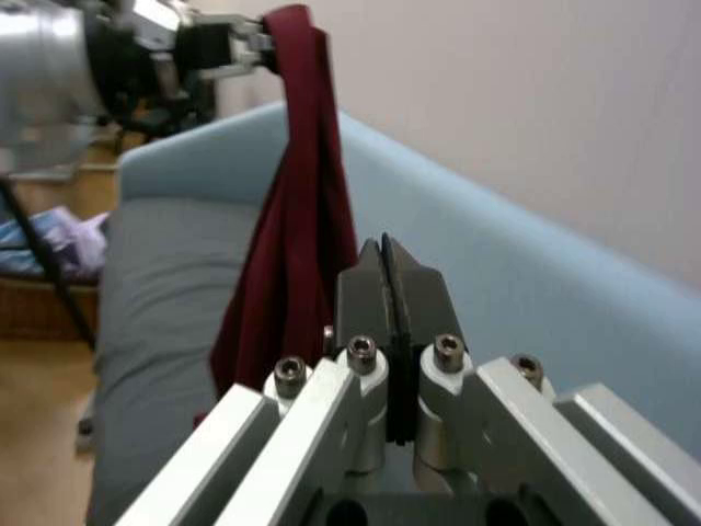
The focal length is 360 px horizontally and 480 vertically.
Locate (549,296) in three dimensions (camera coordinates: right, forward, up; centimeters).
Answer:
(31.0, 53.8, -3.7)

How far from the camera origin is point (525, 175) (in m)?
0.708

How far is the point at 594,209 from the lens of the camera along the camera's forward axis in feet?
1.988

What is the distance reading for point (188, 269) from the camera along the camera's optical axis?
0.871 meters

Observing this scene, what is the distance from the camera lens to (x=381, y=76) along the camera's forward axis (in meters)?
1.062

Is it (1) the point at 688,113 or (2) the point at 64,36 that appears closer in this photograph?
(2) the point at 64,36

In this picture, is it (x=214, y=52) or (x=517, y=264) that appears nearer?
(x=214, y=52)

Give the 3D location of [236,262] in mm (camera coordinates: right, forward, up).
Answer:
(-291, 927, 4)

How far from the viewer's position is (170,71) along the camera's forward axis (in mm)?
315

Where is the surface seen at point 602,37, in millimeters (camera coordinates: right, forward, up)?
(422, 574, 279)

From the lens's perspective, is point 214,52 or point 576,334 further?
point 576,334

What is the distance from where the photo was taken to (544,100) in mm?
663

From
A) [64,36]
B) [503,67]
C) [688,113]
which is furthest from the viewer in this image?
[503,67]

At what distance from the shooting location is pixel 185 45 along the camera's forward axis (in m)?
0.309

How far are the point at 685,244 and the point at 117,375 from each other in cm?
91.9

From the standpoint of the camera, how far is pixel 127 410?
1.853 ft

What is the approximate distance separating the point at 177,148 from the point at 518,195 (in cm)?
108.5

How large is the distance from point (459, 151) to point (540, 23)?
0.822 ft

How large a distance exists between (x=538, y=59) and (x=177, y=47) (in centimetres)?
64.3

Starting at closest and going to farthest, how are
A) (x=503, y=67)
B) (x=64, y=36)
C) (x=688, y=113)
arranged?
(x=64, y=36) < (x=688, y=113) < (x=503, y=67)

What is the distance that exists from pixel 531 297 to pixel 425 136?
483mm

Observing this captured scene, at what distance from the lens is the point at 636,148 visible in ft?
1.800

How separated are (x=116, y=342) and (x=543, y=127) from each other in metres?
0.876
